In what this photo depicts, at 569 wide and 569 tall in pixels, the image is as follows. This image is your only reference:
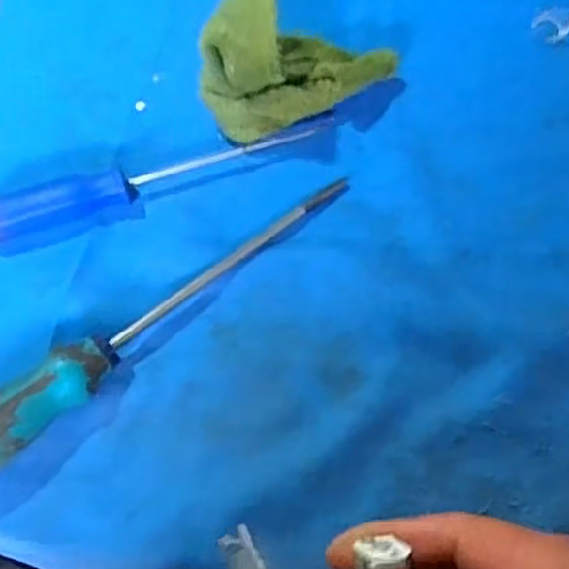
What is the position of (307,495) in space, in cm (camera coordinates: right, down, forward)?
(1.1, 9.9, 34.1)

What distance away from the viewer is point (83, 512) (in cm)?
34.3

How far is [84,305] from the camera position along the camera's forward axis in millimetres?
376

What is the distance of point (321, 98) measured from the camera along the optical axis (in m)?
0.405

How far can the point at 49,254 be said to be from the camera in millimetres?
387

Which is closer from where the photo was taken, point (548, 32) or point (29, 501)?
point (29, 501)

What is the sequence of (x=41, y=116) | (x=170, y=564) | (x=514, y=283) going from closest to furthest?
(x=170, y=564)
(x=514, y=283)
(x=41, y=116)

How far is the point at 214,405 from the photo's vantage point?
35.7 centimetres

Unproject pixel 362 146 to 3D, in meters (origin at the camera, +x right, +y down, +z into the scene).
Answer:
(0.040, -0.070, 0.412)

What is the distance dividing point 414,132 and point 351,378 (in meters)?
0.140

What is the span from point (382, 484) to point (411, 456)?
20 millimetres

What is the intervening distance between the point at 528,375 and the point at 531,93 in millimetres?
162

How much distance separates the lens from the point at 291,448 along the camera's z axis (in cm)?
35.0

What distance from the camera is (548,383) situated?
14.16 inches

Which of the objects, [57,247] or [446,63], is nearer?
[57,247]

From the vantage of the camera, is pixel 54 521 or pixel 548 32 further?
pixel 548 32

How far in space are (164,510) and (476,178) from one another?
0.763ft

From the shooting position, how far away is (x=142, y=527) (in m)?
0.339

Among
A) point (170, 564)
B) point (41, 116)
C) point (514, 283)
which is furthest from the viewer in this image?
point (41, 116)

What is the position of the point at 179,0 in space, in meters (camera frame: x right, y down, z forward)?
(-0.058, -0.154, 0.448)

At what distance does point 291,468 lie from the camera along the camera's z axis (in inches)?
13.63

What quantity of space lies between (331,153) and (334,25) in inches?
3.26

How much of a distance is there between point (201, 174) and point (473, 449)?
19.6cm
